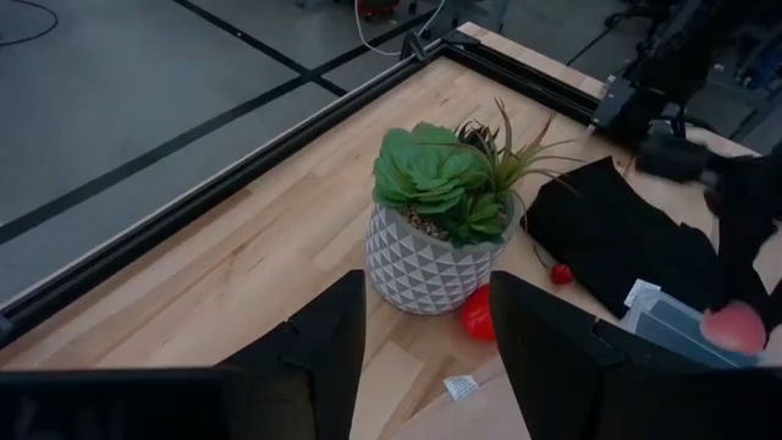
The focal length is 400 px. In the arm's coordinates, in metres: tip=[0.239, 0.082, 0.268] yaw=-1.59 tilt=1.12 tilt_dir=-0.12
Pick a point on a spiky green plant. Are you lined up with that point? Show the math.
Spiky green plant: at (446, 213)
Where the gripper would land, going straight down: below the picture
Gap right in the picture ≈ 0.060 m
Gap up in the picture ≈ 0.171 m
Picture right, in the arm's axes = (cos(yaw), sin(yaw)) = (cos(-1.59), sin(-1.59)) = (-0.019, -1.000)
Picture up, in the arm's axes = (-sin(yaw), cos(yaw)) = (1.000, -0.019)
Move = gap right × picture right + gap up × picture up = 0.060 × (-0.019, -1.000) + 0.171 × (1.000, -0.019) = (0.170, -0.063) m
Target = tip + move = (0.239, 0.082) + (0.170, -0.063) = (0.409, 0.019) m
Distance to move = √(0.170² + (-0.063)²) = 0.181 m
Lined up (within 0.02 m)? 0.181 ≥ 0.02, so no
